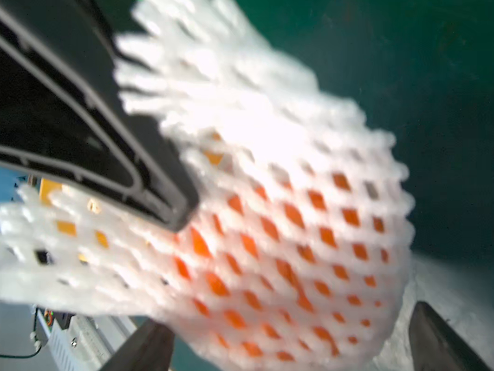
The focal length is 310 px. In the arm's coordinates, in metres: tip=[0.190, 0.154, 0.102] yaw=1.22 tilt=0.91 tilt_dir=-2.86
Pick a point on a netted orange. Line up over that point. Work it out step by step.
Netted orange: pixel (272, 264)
Where the gripper would land: (285, 327)
Gap right in the image ~ 0.004 m
Gap up in the image ~ 0.018 m
Image right, in the arm's axes = (cos(yaw), sin(yaw)) = (cos(1.22), sin(1.22)) = (0.344, 0.939)
Image up, in the arm's axes = (-sin(yaw), cos(yaw)) = (-0.939, 0.344)
Move = gap right * image right + gap up * image up = 0.004 * (0.344, 0.939) + 0.018 * (-0.939, 0.344) = (-0.016, 0.010) m
Target = tip + move = (0.190, 0.154) + (-0.016, 0.010) = (0.174, 0.164) m
Length of the move = sqrt((-0.016)**2 + 0.010**2) = 0.019 m
Lined up before moving (within 0.02 m)? 0.019 < 0.02, so yes
